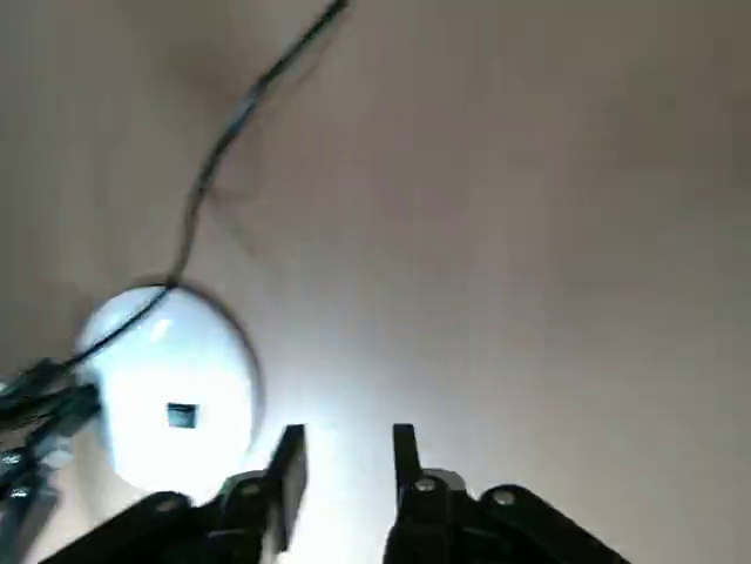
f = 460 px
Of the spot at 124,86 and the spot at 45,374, the spot at 124,86 is lower.
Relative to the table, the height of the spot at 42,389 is 27 mm.
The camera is 252 mm above the table.
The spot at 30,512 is 40 mm above the table.
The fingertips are 109 mm off the table.
